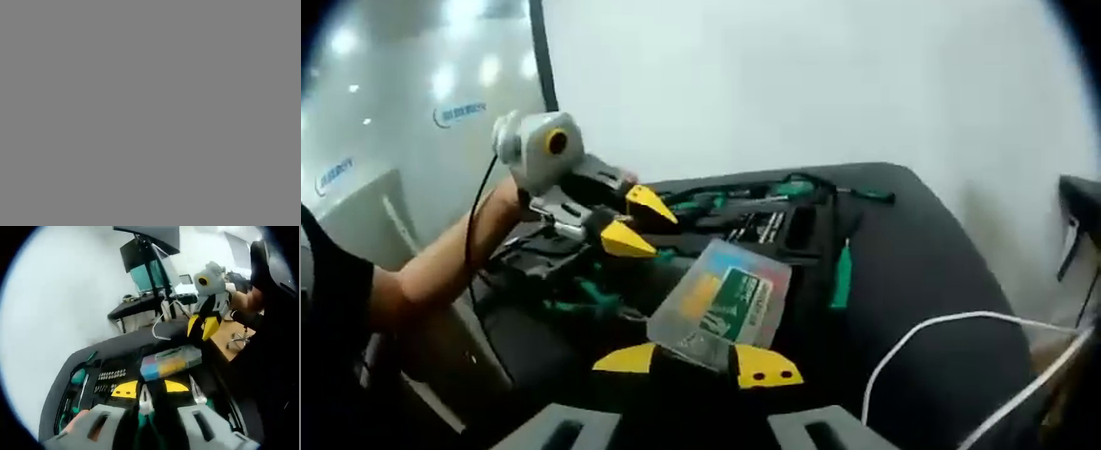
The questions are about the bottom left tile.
nearer to lens (the monitor at (x=134, y=257) / the spot at (x=74, y=324)) = the spot at (x=74, y=324)
the spot at (x=196, y=322) observed depth = 200 mm
range to the spot at (x=90, y=376) = 212 mm
distance camera to the spot at (x=186, y=404) = 58 mm
